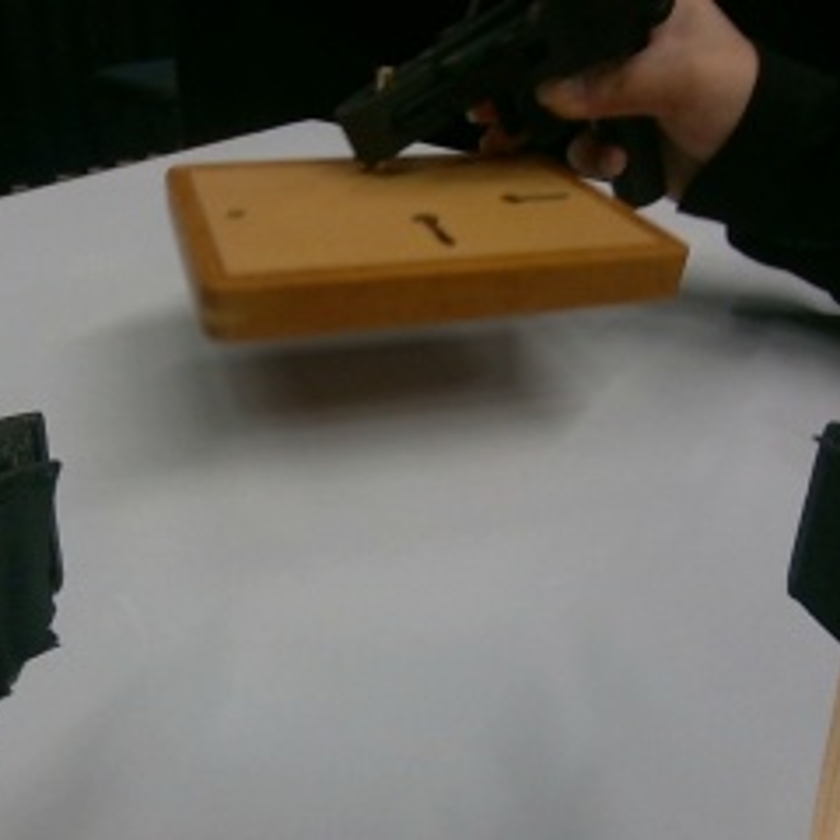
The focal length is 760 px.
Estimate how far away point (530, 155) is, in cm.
33.5
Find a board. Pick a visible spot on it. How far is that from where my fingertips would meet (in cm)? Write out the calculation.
Where the fingertips would meet: at (418, 470), depth ≈ 11.4 cm
Board: at (418, 239), depth ≈ 25.2 cm
Ahead = object depth - fingertip depth = 25.2 - 11.4 = 13.8 cm
Right of the fingertips ≈ 1.2 cm
Down from the fingertips ≈ -6.7 cm
Straight-line distance = √(ahead² + right² + down²) = √(13.8² + 1.2² + (-6.7)²) = 15.4 cm
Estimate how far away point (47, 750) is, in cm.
17.5
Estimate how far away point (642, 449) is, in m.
0.288
